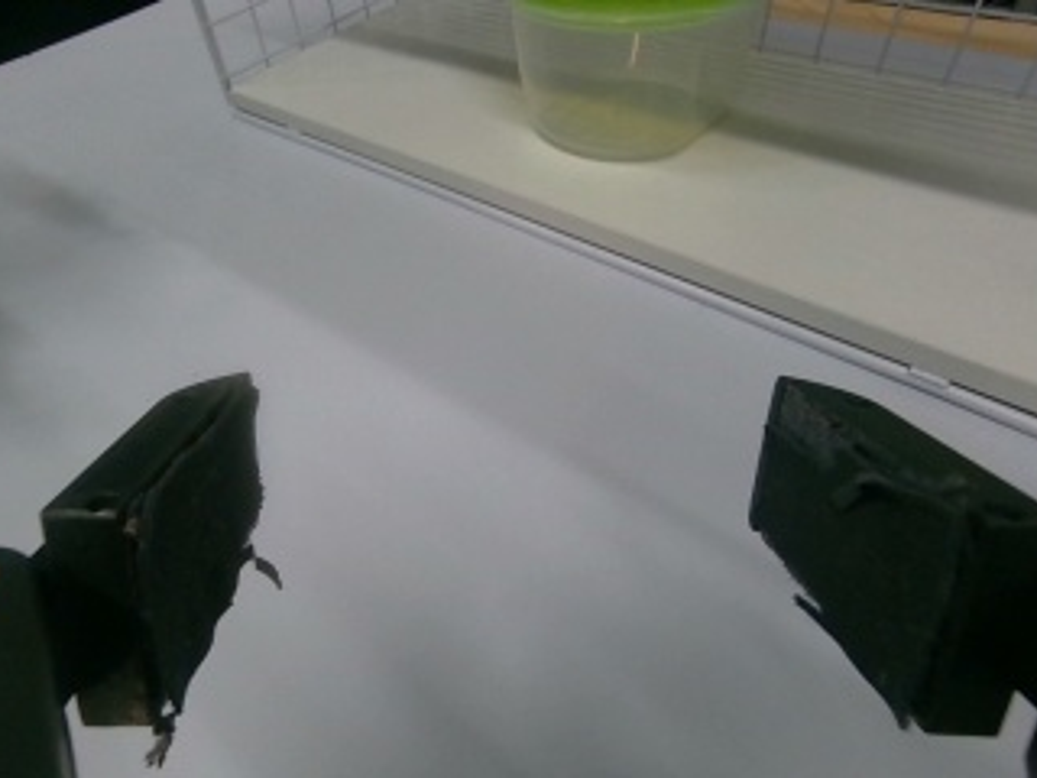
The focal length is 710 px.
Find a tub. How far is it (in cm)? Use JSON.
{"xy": [627, 76], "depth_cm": 24.7}
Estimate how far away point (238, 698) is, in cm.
16.2
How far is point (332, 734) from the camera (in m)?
0.15
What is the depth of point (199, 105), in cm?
39.1
